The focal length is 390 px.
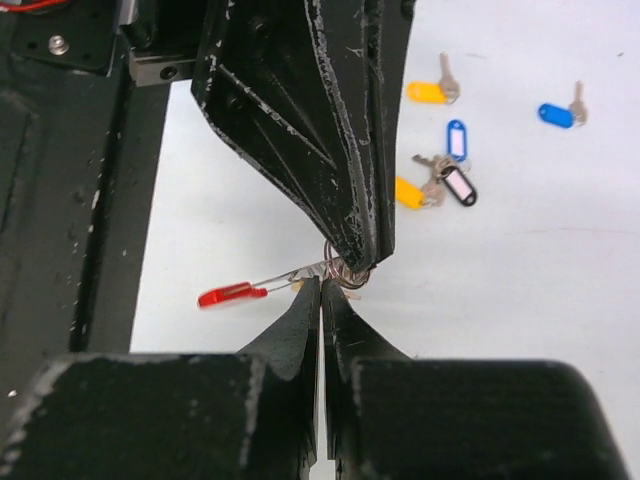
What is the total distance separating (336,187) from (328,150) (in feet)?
0.041

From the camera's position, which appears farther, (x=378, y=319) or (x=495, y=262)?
(x=495, y=262)

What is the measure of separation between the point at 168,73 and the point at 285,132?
44 millimetres

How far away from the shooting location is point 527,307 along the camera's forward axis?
1.326 feet

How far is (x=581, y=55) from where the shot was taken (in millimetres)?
480

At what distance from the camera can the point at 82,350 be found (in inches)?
11.91

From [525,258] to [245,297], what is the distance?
29.3cm

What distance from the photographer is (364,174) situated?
4.80 inches

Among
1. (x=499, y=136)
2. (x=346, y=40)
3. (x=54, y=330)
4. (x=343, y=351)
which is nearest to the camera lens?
(x=343, y=351)

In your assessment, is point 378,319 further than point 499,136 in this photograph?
No

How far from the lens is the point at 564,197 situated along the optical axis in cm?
43.9

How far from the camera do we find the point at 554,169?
44.1cm

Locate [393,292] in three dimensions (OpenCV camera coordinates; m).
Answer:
(0.066, 0.047, 0.370)

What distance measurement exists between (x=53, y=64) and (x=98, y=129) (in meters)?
0.064

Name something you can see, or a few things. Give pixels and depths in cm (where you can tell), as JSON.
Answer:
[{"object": "keyring", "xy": [345, 271]}, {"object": "keys", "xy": [459, 186], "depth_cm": 39.8}, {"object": "yellow-tagged key", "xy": [430, 92], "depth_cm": 41.1}, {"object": "table", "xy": [540, 320], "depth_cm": 40.6}, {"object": "blue-tagged key", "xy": [557, 114], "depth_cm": 45.0}]

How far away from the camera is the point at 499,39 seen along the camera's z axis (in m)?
0.451

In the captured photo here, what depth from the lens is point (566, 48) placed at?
0.475 metres

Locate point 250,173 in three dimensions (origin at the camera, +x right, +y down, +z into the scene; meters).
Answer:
(-0.066, -0.062, 0.354)
